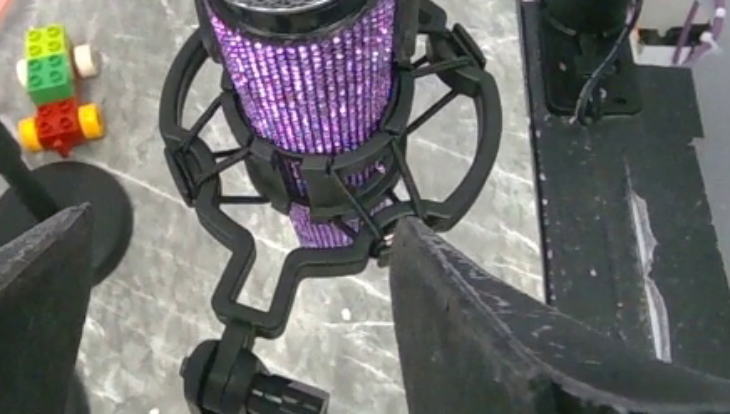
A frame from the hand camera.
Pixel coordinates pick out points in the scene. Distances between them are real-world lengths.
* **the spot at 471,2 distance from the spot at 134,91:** 302 millimeters
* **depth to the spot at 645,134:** 574 millimeters
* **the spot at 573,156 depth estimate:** 566 millimeters
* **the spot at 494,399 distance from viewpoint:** 84 millimeters
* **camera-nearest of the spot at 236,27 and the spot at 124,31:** the spot at 236,27
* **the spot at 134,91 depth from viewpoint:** 587 millimeters
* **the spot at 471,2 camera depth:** 637 millimeters
